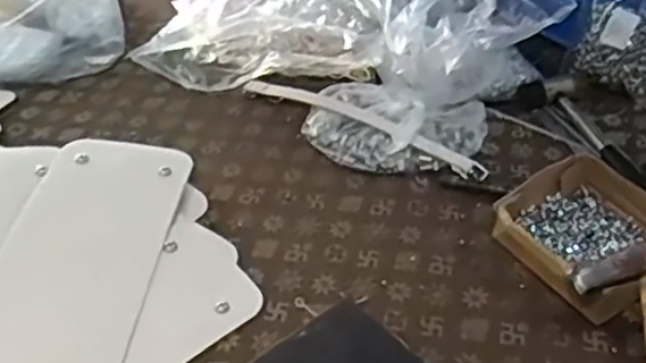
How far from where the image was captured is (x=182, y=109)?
2.791 ft

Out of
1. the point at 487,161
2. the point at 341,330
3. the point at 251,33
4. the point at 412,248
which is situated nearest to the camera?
the point at 341,330

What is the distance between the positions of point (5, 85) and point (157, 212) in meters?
0.345

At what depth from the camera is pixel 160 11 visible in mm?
1026

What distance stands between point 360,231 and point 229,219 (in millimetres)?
127

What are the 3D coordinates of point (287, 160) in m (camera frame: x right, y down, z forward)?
(-0.035, -0.022, 0.768)

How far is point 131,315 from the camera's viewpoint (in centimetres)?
61.8

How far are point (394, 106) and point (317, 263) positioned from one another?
195 mm

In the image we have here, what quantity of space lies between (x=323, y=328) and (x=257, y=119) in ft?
1.023

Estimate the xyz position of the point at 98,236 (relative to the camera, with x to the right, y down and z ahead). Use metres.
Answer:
(-0.193, 0.048, 0.666)

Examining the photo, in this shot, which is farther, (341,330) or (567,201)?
(567,201)

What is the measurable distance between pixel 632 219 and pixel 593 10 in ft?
0.840

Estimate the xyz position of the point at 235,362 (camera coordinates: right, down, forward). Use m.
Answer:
(-0.068, 0.144, 0.597)

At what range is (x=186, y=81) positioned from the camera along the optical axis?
0.885 m

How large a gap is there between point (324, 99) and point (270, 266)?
0.706ft

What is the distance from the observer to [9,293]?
0.620m

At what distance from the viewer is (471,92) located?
79.0 cm

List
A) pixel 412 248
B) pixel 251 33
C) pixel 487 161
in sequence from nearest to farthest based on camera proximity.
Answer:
pixel 412 248 < pixel 487 161 < pixel 251 33

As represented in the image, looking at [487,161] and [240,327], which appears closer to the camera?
[240,327]

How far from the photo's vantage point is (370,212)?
70.0 cm

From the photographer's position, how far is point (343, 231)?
2.253ft

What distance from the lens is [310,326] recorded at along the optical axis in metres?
0.600

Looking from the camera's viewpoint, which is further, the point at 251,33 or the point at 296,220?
the point at 251,33
